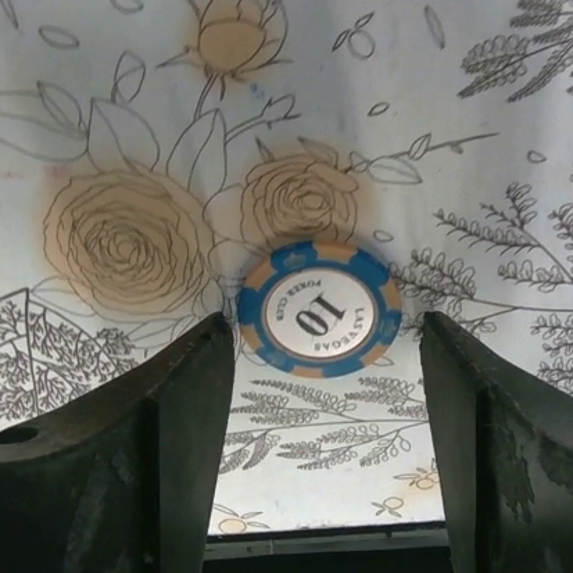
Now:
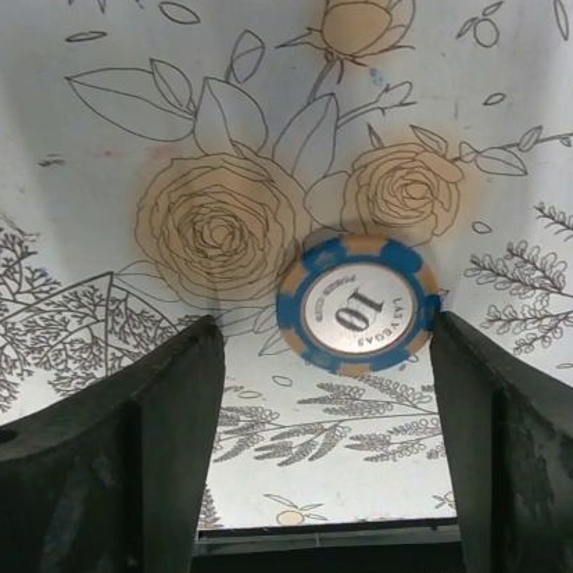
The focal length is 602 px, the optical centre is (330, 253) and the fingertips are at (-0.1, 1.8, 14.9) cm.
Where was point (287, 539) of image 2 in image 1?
[243, 546]
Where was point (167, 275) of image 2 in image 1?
[80, 290]
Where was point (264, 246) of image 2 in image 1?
[170, 259]
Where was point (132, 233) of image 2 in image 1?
[41, 250]
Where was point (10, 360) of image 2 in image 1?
out of view
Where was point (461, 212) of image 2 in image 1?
[360, 222]
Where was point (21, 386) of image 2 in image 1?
out of view
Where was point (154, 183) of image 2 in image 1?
[56, 202]
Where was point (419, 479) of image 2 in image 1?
[355, 486]
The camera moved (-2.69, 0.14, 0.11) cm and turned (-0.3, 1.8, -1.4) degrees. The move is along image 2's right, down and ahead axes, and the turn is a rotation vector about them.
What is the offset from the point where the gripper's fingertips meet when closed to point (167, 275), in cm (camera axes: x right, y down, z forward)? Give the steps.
Match in image 1: (80, 290)
Lens distortion: small
Without the rotation = (80, 290) rotated by (0.3, -1.8, 1.4) degrees = (57, 281)
Shift in x = 57 − 167 = -110 px
Pixels from centre = 57 − 330 = -273 px
Depth = (focal length × move right − pixels from centre × move ahead) / shift = (602 × (-2.69) − (-273) × 0.11) / (-110) = (-1619.38 − (-30.03)) / (-110) = -1589.35 / (-110) = 14.4 cm
Right of the camera = (x − centre x) × depth / focal length = (167 − 330) × 14.4 / 602 = -3.9 cm
Down from the camera = (y − centre y) × depth / focal length = (275 − 253) × 14.4 / 602 = 0.5 cm
From the fingertips = (right, down, depth) − fingertips = (-3.9, 0.5, 14.4) − (-0.1, 1.8, 14.9) = (-3.8, -1.3, -0.5) cm
Between the fingers? maybe
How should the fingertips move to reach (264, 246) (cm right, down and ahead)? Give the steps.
Match in image 1: (170, 259)
Lens distortion: small
Without the rotation = (170, 259) rotated by (0.3, -1.8, 1.4) degrees = (150, 252)
Shift in x = 150 − 264 = -114 px
Pixels from centre = 150 − 330 = -180 px
Depth = (focal length × move right − pixels from centre × move ahead) / shift = (602 × (-2.69) − (-180) × 0.11) / (-114) = (-1619.38 − (-19.8)) / (-114) = -1599.58 / (-114) = 14.0 cm
Right of the camera = (x − centre x) × depth / focal length = (264 − 330) × 14.0 / 602 = -1.5 cm
Down from the camera = (y − centre y) × depth / focal length = (246 − 253) × 14.0 / 602 = -0.2 cm
From the fingertips = (right, down, depth) − fingertips = (-1.5, -0.2, 14.0) − (-0.1, 1.8, 14.9) = (-1.4, -2.0, -0.9) cm
Between the fingers? no
